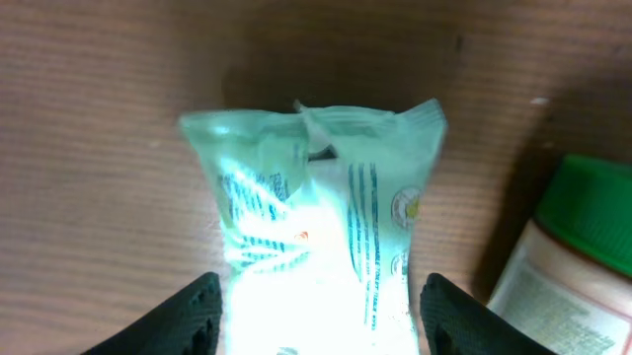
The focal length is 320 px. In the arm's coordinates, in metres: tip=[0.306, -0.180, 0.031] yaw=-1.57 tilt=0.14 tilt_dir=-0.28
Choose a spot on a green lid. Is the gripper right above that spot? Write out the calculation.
Green lid: at (585, 207)
Where the gripper would land: (313, 260)
Gap right in the image ≈ 0.078 m
Gap up in the image ≈ 0.026 m
Image right, in the arm's axes = (cos(yaw), sin(yaw)) = (cos(-1.57), sin(-1.57)) = (0.001, -1.000)
Image up, in the arm's axes = (-sin(yaw), cos(yaw)) = (1.000, 0.001)
Move = gap right · image right + gap up · image up = 0.078 · (0.001, -1.000) + 0.026 · (1.000, 0.001) = (0.026, -0.078) m
New position = tip + move = (0.306, -0.180) + (0.026, -0.078) = (0.332, -0.258) m
Length of the move = √(0.026² + (-0.078)²) = 0.082 m
Lined up (within 0.02 m)? 0.082 ≥ 0.02, so no
